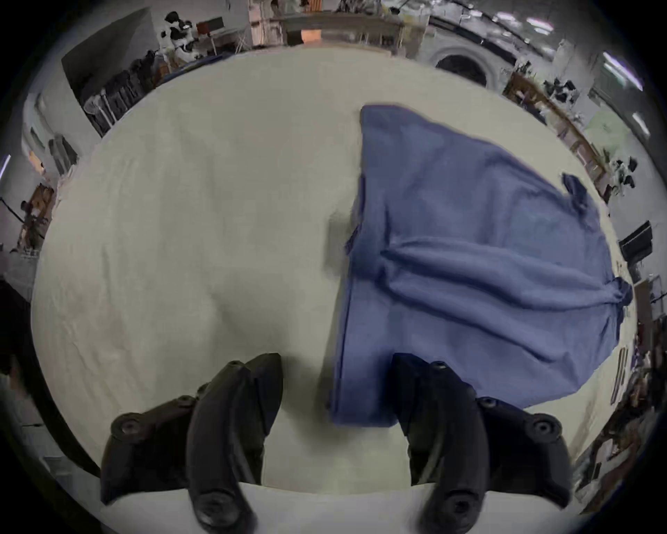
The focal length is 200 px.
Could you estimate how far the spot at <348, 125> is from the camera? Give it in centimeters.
17.4 centimeters.
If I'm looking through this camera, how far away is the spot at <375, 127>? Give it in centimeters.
17.1 centimeters.
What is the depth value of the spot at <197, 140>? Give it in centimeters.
15.7 centimeters.
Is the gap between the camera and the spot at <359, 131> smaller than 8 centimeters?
No.
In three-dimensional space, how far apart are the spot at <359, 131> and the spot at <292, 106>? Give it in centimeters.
8.9 centimeters.
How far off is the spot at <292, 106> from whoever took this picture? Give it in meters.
0.179 meters.
